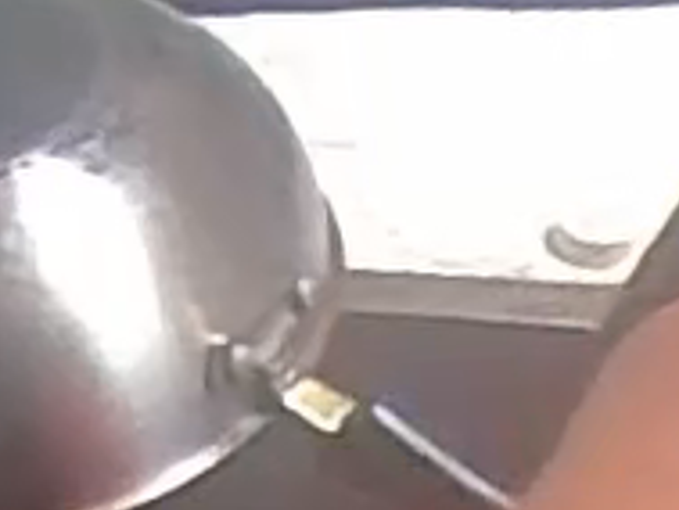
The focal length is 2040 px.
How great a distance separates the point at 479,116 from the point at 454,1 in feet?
0.350

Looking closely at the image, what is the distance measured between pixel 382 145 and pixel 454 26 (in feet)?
0.374

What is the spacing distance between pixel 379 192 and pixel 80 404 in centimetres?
47.7

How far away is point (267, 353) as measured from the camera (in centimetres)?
69.3

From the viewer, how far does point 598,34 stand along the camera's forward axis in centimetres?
102.2

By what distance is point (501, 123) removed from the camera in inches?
42.39

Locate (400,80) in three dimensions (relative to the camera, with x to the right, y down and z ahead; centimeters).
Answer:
(3.0, -8.8, 103.3)

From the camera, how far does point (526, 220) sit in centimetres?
116.3

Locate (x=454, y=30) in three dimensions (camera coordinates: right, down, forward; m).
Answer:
(0.055, -0.109, 0.996)

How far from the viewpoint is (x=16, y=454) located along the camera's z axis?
66.8cm

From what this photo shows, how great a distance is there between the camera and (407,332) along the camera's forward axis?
0.797m

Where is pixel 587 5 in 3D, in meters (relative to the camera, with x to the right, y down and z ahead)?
(0.119, -0.120, 0.997)

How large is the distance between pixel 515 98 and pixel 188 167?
1.327 feet

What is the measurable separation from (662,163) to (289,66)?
24.0 centimetres

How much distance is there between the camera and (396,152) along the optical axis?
1094 millimetres

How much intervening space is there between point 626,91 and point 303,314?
42.3cm

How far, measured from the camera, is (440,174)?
1115 millimetres

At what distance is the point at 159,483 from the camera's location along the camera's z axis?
0.678 m
